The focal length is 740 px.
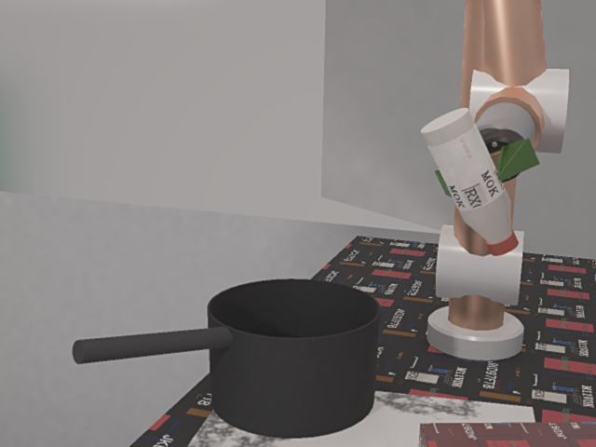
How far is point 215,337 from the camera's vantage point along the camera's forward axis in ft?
2.513

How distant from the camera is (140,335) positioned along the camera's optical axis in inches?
28.01

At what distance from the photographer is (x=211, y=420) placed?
824 mm

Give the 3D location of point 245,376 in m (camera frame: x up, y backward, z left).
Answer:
(-0.162, -0.782, 0.055)

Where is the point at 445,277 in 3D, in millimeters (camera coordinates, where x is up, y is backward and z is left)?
(-72, -982, -199)

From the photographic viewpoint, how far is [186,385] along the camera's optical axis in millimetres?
2830

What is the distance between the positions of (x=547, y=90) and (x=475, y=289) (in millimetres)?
283

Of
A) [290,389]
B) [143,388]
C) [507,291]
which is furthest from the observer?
[143,388]

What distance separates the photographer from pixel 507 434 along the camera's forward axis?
66.5 cm

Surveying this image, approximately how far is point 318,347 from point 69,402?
2164 millimetres

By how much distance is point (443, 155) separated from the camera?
685 mm

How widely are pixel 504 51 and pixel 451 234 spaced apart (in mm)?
265

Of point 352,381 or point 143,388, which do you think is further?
point 143,388

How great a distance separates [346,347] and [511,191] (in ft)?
1.076

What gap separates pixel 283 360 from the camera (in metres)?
0.763

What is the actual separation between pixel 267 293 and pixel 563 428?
15.98 inches

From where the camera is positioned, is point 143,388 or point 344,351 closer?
point 344,351

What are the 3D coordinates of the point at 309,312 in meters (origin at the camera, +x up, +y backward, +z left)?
(-0.115, -0.954, -0.015)

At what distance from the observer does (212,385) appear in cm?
83.7

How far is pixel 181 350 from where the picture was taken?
74.0 cm

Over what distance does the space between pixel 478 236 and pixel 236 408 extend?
1.272 feet

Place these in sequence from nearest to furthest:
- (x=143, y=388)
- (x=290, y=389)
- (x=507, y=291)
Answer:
(x=290, y=389)
(x=507, y=291)
(x=143, y=388)
